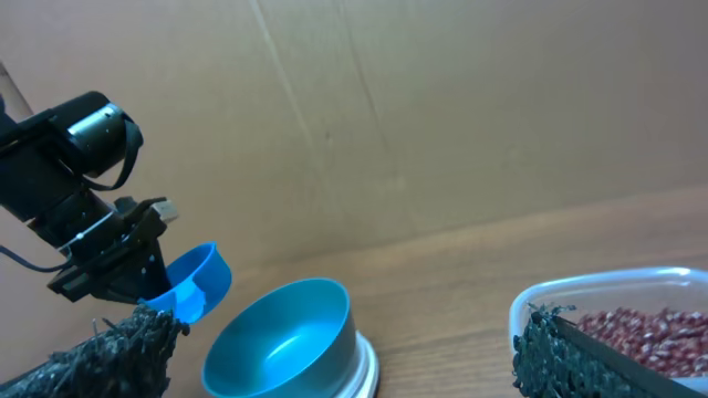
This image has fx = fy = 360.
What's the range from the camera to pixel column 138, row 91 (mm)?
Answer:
approximately 737mm
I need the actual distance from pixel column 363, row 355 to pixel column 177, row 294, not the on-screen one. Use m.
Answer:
approximately 0.203m
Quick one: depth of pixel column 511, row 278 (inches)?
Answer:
approximately 18.3in
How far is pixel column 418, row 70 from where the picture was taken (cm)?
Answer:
approximately 55.7cm
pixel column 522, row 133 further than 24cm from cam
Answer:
yes
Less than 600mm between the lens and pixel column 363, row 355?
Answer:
yes
